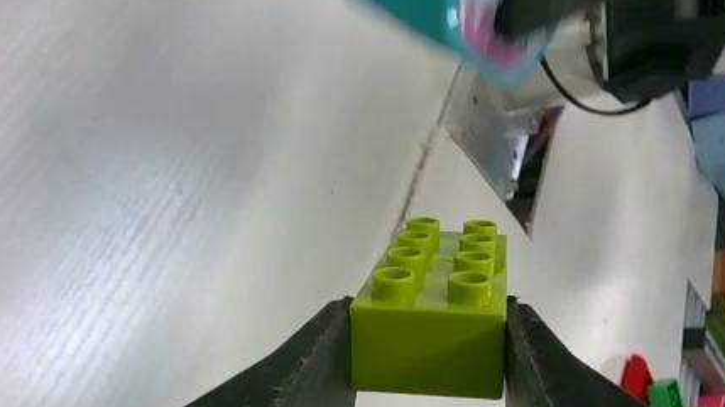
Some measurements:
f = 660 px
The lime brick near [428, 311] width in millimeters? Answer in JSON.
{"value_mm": 31}
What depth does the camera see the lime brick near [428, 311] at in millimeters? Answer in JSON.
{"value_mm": 132}
